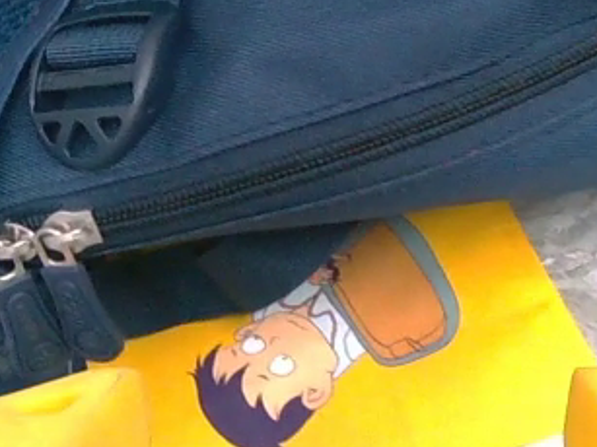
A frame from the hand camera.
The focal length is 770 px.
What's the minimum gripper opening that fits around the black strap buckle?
1.3 inches
